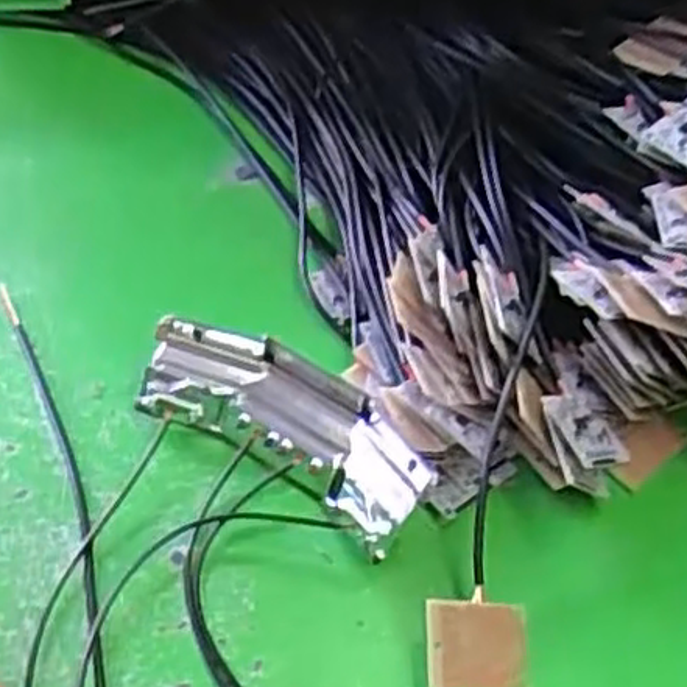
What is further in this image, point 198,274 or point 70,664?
point 198,274

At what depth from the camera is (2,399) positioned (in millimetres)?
342

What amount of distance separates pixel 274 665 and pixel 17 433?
0.114 metres

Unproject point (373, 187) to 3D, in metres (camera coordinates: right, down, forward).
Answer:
(0.011, -0.057, 0.392)

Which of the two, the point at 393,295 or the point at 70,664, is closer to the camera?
the point at 70,664

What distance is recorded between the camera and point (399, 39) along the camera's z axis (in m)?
0.441

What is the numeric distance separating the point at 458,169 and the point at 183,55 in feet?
0.481

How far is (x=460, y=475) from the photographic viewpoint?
331 mm

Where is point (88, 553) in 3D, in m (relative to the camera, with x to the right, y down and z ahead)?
(-0.077, 0.063, 0.308)

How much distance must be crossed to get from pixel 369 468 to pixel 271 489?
3.3cm

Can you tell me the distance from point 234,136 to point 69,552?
7.60 inches

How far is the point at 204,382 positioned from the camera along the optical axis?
333 mm

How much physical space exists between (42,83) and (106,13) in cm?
4.1

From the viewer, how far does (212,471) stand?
0.332m

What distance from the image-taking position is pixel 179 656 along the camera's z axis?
0.961 ft

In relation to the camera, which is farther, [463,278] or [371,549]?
[463,278]

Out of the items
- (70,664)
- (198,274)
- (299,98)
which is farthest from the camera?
(299,98)

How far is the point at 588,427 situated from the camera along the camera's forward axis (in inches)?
12.68

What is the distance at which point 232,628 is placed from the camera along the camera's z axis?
299 mm

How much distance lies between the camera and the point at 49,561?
307mm

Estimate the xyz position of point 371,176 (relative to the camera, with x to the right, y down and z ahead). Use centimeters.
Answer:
(1.0, -6.1, 39.5)

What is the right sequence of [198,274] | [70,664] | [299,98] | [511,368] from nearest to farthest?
[70,664], [511,368], [198,274], [299,98]
